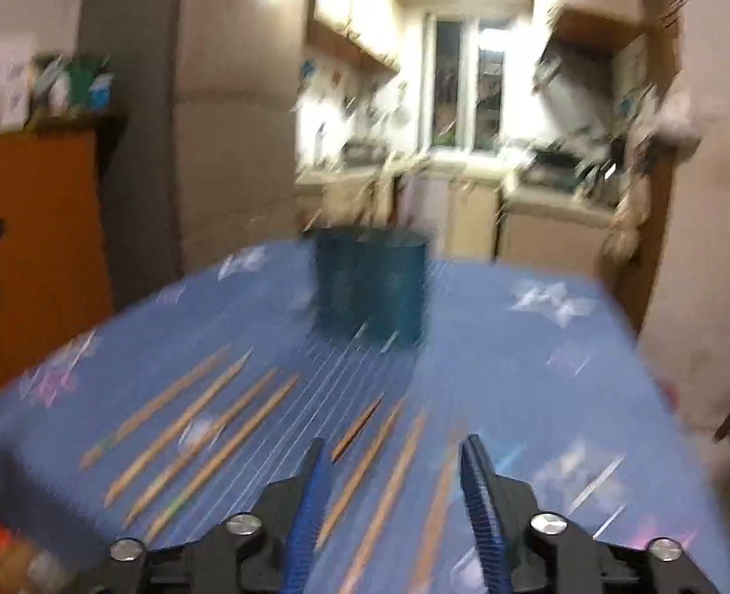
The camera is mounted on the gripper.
From the blue star-patterned table at (527, 366) to the metal utensil holder at (371, 293) it is 19.8 cm.
As far as I can tell, the metal utensil holder at (371, 293) is 45.8 cm from the camera.
From where the picture was taken, the blue star-patterned table at (527, 366) is about 43.8 cm away.
The segment joining the point at (520, 403) and the point at (127, 185) has a length of 110.5 cm.
